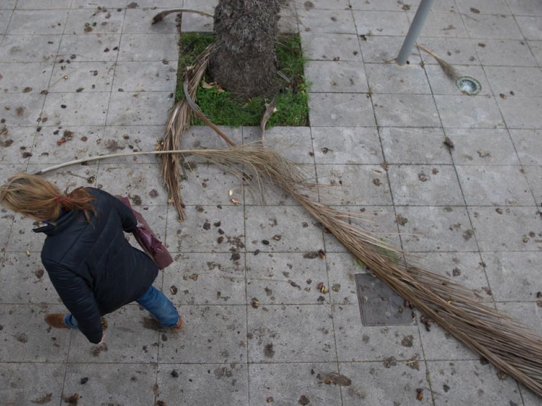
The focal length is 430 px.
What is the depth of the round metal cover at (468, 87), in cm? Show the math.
Edges: (456, 80), (481, 90)
Actual size ≈ 30.2 cm
Apparent size = √((481 - 456)² + (90 - 80)²) = 27 px
Depth = focal length × actual size / apparent size = 430 × 30.2 / 27 = 481.0 cm
